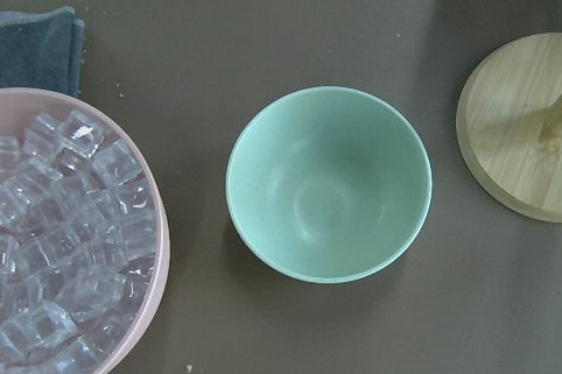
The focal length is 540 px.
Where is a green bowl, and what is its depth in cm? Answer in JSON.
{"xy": [330, 181], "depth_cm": 39.7}
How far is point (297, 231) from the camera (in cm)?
38.9
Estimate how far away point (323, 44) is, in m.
0.437
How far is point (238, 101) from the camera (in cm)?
42.9
